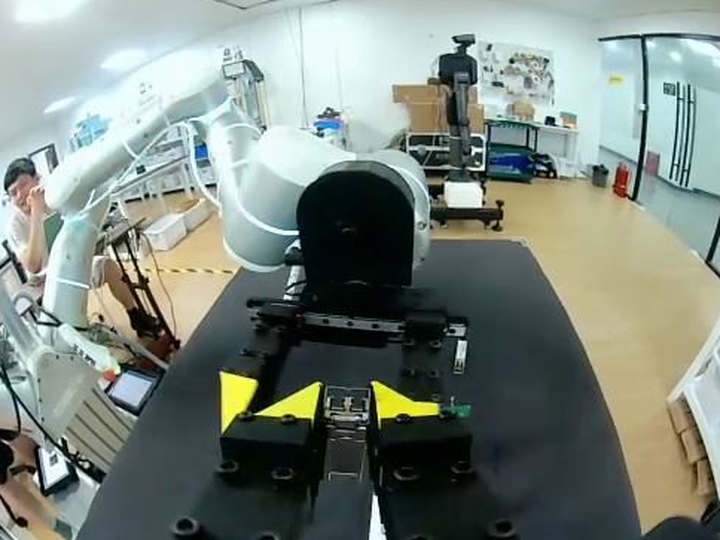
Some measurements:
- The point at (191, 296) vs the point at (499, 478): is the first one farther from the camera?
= Yes.
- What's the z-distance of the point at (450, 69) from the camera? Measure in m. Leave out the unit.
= 1.94
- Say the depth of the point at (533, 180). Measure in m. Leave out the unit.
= 3.34
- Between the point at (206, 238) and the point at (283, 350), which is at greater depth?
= point at (206, 238)
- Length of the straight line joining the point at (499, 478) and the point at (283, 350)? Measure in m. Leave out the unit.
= 0.29
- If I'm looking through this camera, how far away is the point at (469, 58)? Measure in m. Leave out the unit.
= 1.84
